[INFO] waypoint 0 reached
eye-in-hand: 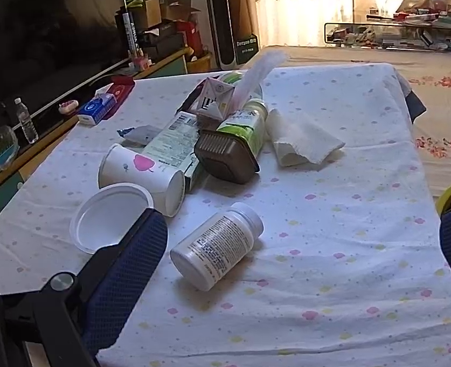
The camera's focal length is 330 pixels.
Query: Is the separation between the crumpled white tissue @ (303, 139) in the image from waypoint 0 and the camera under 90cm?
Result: yes
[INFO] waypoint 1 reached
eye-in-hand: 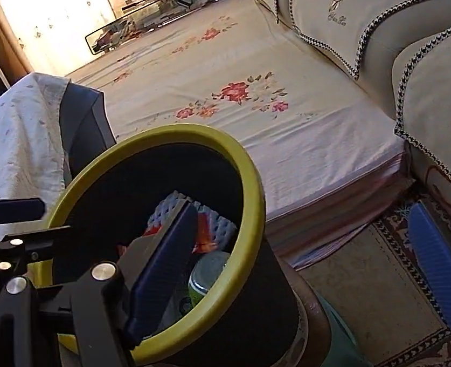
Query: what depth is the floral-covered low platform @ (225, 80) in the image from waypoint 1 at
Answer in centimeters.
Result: 134.4cm
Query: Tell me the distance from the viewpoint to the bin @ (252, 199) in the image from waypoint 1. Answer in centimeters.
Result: 23.2cm
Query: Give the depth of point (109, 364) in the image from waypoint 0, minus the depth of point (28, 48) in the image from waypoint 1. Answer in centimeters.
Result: -221.3cm
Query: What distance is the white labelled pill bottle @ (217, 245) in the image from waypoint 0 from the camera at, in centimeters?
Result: 28.0cm
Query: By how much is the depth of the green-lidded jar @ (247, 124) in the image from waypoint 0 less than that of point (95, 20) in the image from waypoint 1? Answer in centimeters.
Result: 209.1cm
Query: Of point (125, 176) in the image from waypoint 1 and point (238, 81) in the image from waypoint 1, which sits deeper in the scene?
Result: point (238, 81) in the image from waypoint 1
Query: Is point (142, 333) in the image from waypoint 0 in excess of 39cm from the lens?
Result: no
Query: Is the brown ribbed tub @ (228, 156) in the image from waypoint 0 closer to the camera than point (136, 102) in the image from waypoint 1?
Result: yes
